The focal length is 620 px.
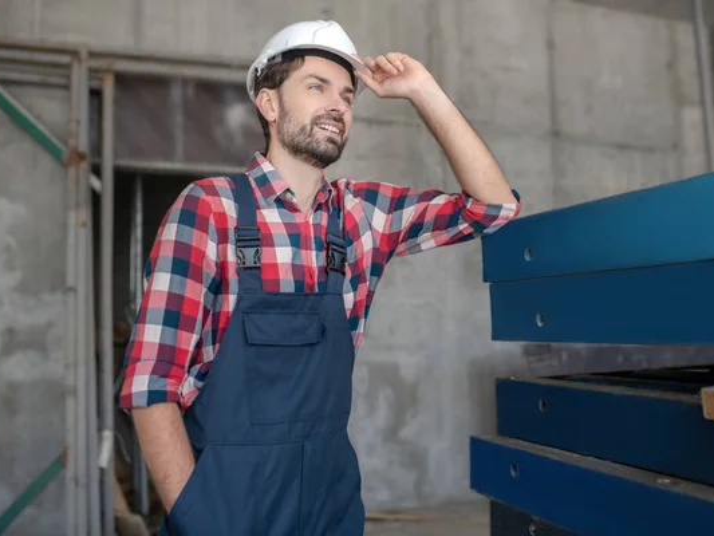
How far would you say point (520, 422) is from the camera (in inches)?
57.6

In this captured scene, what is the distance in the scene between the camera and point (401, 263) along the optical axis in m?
3.95

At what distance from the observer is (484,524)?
3599mm

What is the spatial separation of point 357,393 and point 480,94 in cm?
219

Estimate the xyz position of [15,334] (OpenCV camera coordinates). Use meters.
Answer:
(-1.82, 0.35, 3.32)

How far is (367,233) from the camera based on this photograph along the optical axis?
164cm

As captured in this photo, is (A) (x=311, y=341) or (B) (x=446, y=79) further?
(B) (x=446, y=79)

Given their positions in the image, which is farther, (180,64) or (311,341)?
(180,64)

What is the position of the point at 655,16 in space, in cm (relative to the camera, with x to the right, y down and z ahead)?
(232, -195, 478)

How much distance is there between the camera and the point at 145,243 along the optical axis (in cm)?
546

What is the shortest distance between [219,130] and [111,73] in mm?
657

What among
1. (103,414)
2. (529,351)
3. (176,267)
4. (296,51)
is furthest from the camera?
(529,351)

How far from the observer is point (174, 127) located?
362cm

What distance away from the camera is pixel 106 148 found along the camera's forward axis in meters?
3.44

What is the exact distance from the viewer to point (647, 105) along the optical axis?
4.67m

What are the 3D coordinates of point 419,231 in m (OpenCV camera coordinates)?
(0.18, -0.10, 1.74)

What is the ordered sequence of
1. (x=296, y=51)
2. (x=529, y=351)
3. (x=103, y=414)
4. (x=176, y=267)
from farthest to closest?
(x=529, y=351)
(x=103, y=414)
(x=296, y=51)
(x=176, y=267)

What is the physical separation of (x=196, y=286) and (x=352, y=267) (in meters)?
0.43

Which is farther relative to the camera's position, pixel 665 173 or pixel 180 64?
pixel 665 173

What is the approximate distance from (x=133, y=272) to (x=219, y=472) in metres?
3.70

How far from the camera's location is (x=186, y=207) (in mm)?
1364

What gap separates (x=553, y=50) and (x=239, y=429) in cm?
407

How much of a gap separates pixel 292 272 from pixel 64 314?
2.42 m
